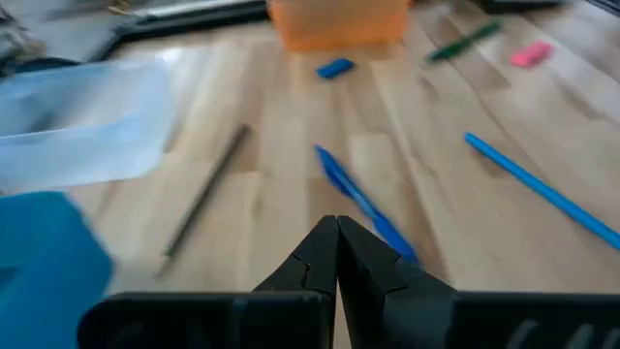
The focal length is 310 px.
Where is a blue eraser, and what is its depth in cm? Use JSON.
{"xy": [336, 68], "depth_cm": 38.8}
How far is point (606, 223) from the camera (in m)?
0.206
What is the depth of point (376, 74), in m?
0.377
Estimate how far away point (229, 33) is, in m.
0.539
